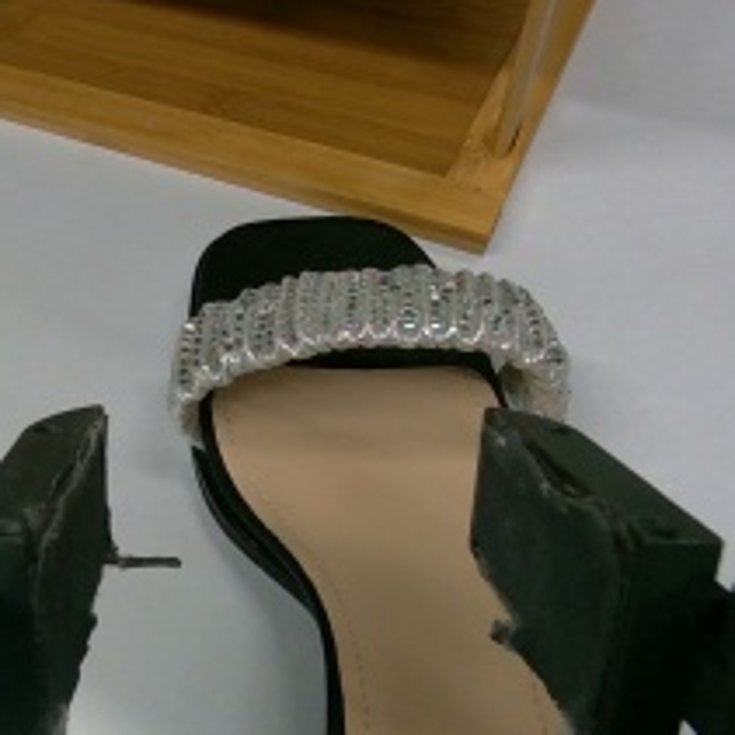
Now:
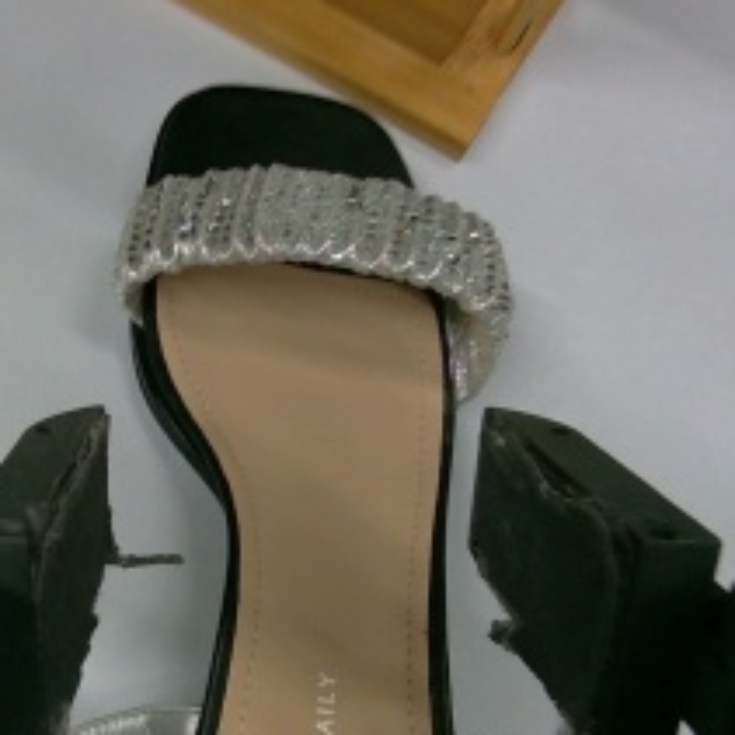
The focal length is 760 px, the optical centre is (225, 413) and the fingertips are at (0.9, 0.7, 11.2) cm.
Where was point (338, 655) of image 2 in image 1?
out of view
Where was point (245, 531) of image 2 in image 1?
[338, 627]
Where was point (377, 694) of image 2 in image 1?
out of view
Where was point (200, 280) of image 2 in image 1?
[252, 394]
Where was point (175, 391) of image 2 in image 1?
[244, 504]
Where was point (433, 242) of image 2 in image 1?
[471, 307]
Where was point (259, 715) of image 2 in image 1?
out of view
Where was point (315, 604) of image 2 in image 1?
[427, 691]
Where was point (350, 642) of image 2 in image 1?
[474, 728]
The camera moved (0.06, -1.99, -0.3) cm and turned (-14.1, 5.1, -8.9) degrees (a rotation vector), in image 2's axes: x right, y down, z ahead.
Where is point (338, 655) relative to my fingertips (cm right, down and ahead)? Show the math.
Match in image 1: out of view, so can't triangulate
Estimated depth ≈ 15.6 cm
Right of the camera = (x - centre x) · depth / focal length = (338 - 225) · 15.6 / 760 = 2.3 cm
Down from the camera = (y - centre y) · depth / focal length = (655 - 413) · 15.6 / 760 = 5.0 cm
From the fingertips = (right, down, depth) - fingertips = (2.3, 5.0, 15.6) - (0.9, 0.7, 11.2) = (1.4, 4.3, 4.4) cm
Between the fingers? no
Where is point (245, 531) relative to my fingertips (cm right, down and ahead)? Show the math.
Match in image 1: (338, 627)
Lens distortion: small
Corrected for the turn = (338, 627) rotated by (14.1, -5.1, 8.9) degrees = (248, 443)
Shift in y = 443 - 531 = -88 px
Pixels from centre = 443 - 413 = 30 px
Depth = (focal length · move down - pixels from centre · move ahead) / shift = (760 · (-1.99) - 30 · (-0.3)) / (-88) = (-1512.4 - (-9)) / (-88) = -1503.4 / (-88) = 17.1 cm
Right of the camera = (x - centre x) · depth / focal length = (245 - 225) · 17.1 / 760 = 0.5 cm
Down from the camera = (y - centre y) · depth / focal length = (531 - 413) · 17.1 / 760 = 2.7 cm
From the fingertips = (right, down, depth) - fingertips = (0.5, 2.7, 17.1) - (0.9, 0.7, 11.2) = (-0.4, 2.0, 5.9) cm
Between the fingers? no
